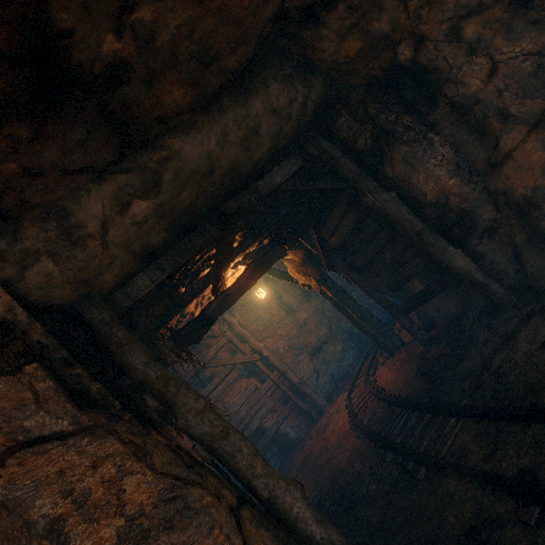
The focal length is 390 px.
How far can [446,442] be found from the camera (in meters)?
4.77

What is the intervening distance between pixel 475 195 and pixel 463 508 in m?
4.24

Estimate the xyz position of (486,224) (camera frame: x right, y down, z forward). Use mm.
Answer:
(3412, -760, 5845)

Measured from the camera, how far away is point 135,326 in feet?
18.3

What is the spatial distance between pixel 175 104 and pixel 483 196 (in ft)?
15.2

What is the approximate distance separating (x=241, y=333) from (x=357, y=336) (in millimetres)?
4660

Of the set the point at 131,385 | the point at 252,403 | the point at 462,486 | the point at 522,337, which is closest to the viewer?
the point at 462,486

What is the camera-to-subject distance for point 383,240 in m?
7.10

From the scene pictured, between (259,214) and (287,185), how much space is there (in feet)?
4.51

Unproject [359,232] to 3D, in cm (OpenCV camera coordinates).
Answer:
(187, -88, 818)

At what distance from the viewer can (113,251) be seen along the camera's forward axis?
4.75 metres

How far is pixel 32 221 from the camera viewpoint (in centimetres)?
422

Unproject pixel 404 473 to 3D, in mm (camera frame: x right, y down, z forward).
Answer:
(1803, 2690, 5355)

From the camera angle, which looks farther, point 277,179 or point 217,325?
point 217,325

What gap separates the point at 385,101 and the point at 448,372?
462 centimetres

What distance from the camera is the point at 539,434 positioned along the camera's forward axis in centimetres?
345

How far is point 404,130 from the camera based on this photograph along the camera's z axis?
6.01 m

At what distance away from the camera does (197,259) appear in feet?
23.5

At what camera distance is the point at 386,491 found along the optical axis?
548 centimetres

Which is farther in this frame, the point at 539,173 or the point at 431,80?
the point at 431,80

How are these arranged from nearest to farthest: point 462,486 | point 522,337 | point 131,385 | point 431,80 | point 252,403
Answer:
point 462,486, point 522,337, point 131,385, point 431,80, point 252,403

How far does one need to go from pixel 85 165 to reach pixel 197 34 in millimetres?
1747

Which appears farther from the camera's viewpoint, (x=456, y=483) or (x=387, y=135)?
(x=387, y=135)
